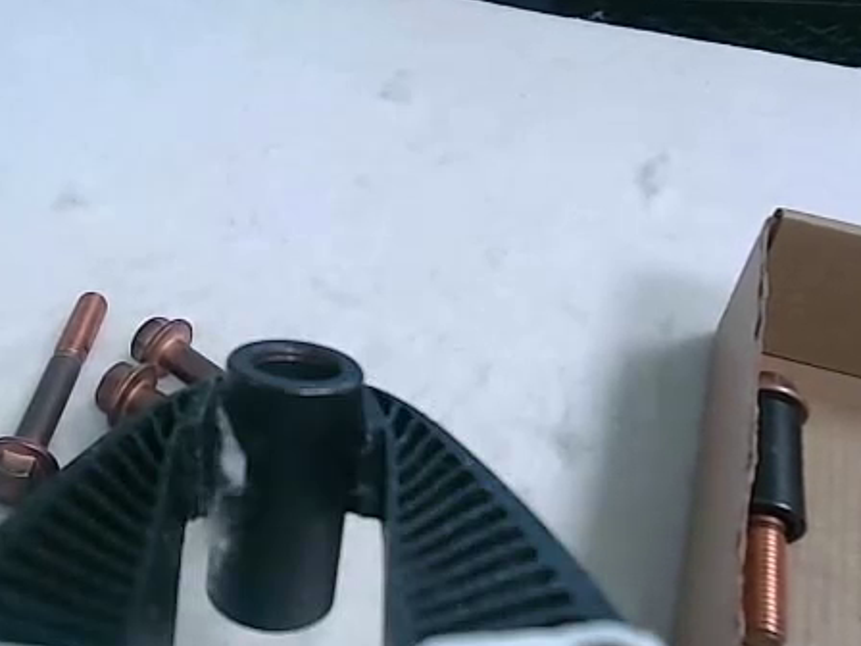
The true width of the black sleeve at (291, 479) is 2 cm.
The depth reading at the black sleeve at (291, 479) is 13 cm.
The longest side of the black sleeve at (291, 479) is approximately 4 cm.
